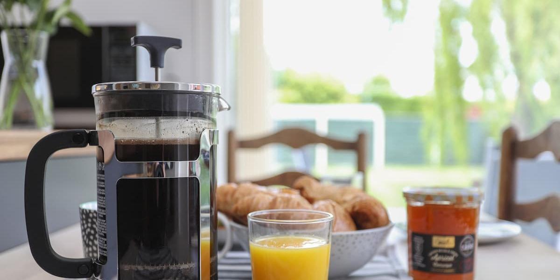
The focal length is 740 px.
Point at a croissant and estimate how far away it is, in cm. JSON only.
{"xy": [346, 199], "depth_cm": 98.6}
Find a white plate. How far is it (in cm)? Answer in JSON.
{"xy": [496, 231], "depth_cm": 117.1}
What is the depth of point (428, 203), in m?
0.910
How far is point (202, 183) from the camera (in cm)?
78.9
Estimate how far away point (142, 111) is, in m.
0.767
